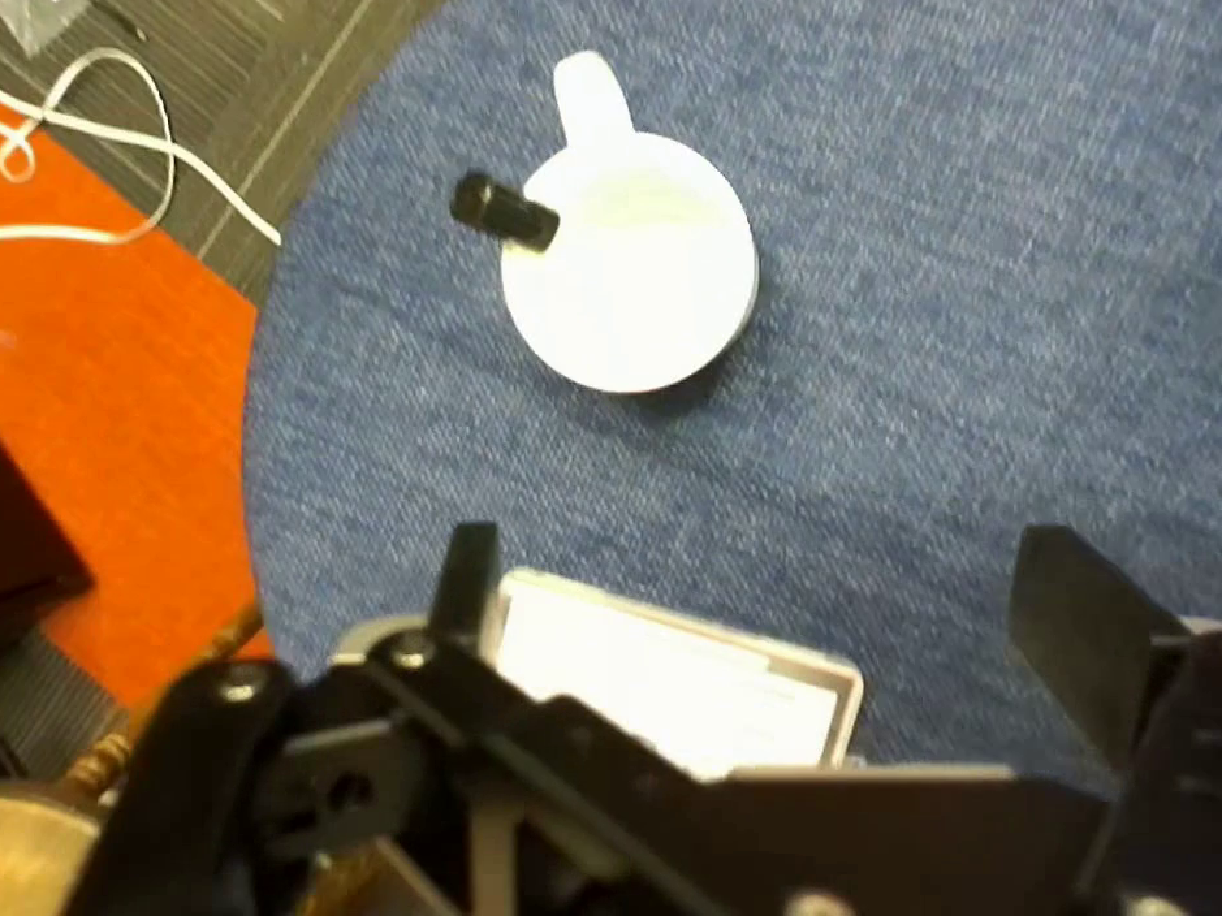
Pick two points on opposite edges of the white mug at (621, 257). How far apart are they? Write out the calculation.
Actual size ≈ 8.9 cm
Opposite edges: (534, 172), (720, 354)
Size in the image = √((720 − 534)² + (354 − 172)²) = 260 px
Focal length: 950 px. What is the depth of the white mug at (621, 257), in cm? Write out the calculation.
Distance from the camera = focal length × actual size / size in the image = 950 × 8.9 / 260 = 32.5 cm
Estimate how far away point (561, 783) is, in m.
0.085
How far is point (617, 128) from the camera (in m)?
0.333
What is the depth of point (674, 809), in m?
0.082
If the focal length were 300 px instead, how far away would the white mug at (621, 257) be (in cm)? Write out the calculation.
Distance from the camera = focal length × actual size / size in the image = 300 × 8.9 / 260 = 10.3 cm
